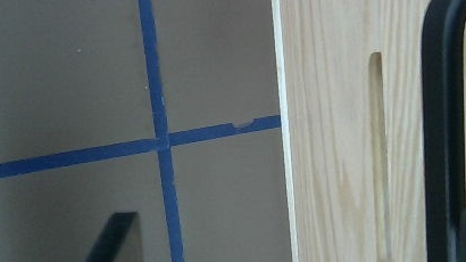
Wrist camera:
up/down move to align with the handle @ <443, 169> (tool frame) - up 1.8 cm
